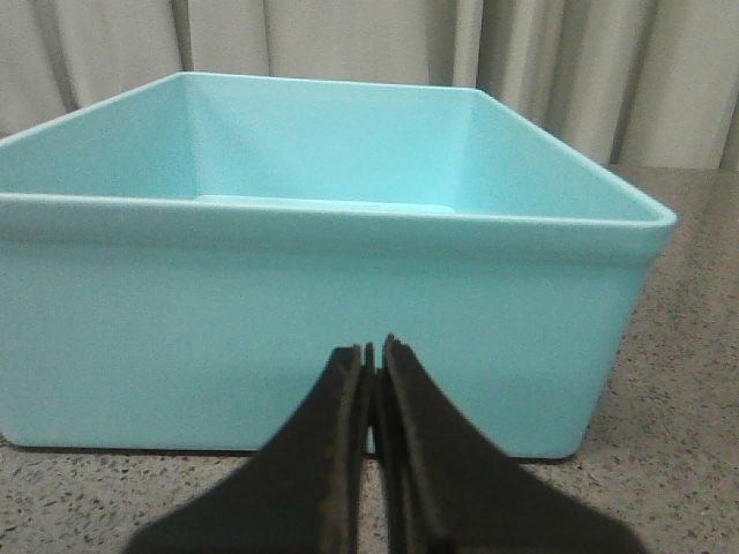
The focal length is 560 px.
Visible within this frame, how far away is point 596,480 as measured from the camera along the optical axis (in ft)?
0.69

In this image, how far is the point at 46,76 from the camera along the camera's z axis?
2.032 ft

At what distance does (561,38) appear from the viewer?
0.66 meters

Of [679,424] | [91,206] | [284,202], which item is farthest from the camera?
[284,202]

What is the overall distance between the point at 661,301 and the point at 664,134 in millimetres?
413

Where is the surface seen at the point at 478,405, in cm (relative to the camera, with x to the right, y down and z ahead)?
(3.8, 5.5, 20.1)

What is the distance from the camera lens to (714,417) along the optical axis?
0.817 feet

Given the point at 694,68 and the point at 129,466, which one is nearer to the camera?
the point at 129,466

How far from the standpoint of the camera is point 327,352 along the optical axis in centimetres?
18.8

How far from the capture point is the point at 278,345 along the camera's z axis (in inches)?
7.33

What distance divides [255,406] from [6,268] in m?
0.09

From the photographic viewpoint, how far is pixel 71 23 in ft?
1.98

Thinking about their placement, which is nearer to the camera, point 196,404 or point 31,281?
point 31,281

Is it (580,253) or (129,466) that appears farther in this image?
(129,466)

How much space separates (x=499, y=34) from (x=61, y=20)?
475 millimetres

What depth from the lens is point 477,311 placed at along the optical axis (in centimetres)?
18.2

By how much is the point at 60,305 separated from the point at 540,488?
16.0 centimetres

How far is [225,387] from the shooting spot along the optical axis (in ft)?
0.64

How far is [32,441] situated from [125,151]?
177mm

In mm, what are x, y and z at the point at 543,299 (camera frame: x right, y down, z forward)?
(55, 15, 181)

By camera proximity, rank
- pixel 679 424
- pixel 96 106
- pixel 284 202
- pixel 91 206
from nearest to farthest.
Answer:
1. pixel 91 206
2. pixel 679 424
3. pixel 96 106
4. pixel 284 202

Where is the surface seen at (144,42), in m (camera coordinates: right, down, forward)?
(-0.238, -0.221, 0.602)

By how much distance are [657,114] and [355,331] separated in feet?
2.08
